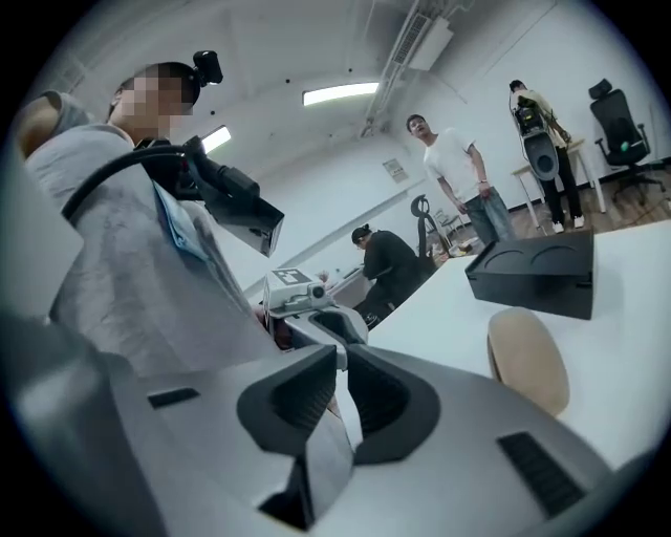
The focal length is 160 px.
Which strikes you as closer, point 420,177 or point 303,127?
point 303,127

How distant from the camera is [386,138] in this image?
285.7 cm

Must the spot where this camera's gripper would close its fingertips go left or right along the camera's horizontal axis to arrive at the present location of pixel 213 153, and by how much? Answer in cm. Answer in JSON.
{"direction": "left", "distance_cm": 168.3}

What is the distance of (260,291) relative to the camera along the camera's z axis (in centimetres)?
238.4

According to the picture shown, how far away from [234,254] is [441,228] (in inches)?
148.05

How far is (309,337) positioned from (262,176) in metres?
3.099

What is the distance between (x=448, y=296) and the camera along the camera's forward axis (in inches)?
14.62

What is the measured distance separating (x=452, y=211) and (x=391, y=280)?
2.828 m

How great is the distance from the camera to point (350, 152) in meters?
2.693

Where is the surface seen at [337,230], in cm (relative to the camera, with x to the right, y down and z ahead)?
(-2.4, -63.7, 262.8)

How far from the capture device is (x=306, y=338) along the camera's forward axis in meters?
0.146

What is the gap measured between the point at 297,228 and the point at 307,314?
249.6cm

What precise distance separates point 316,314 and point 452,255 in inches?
107.28

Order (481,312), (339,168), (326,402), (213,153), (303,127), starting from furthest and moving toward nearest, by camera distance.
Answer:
(339,168) → (303,127) → (213,153) → (481,312) → (326,402)

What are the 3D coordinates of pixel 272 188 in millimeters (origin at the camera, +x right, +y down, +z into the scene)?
(-1136, -1362, 2423)

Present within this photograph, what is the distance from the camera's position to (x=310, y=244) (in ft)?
8.314

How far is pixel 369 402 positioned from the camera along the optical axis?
7.8 centimetres

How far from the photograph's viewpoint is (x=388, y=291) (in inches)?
49.27

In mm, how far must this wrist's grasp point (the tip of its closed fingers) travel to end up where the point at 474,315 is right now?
321

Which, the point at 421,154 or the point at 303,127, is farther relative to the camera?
the point at 421,154

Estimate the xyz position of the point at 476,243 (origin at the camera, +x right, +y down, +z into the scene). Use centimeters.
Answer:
(211.4, -36.8, 195.9)

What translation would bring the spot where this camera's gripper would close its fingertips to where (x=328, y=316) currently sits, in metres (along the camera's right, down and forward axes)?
(-0.006, 0.009, 0.090)

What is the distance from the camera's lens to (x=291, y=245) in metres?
2.482

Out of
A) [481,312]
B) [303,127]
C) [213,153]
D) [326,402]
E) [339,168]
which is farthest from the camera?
[339,168]

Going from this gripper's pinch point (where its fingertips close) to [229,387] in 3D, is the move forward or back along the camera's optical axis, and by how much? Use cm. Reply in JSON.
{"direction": "back", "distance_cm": 6.3}

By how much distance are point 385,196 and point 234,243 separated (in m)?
2.812
